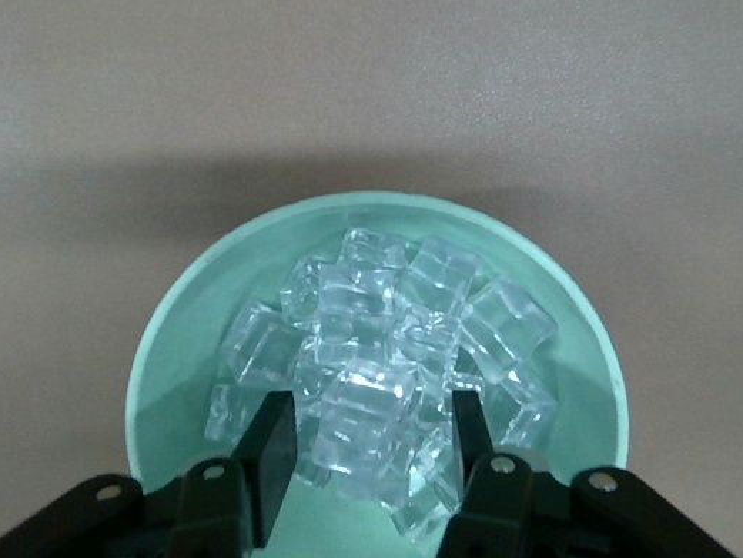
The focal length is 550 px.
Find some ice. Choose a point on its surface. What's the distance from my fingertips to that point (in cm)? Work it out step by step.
Where the fingertips would meet: pixel (371, 420), depth ≈ 16.4 cm
Ice: pixel (505, 324), depth ≈ 17.0 cm
Ahead = object depth - fingertip depth = 17.0 - 16.4 = 0.6 cm
Right of the fingertips ≈ 4.1 cm
Down from the fingertips ≈ -2.7 cm
Straight-line distance = sqrt(ahead^2 + right^2 + down^2) = sqrt(0.6^2 + 4.1^2 + (-2.7)^2) = 4.9 cm
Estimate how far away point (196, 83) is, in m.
0.18
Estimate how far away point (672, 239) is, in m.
0.19
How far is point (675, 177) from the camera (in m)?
0.19
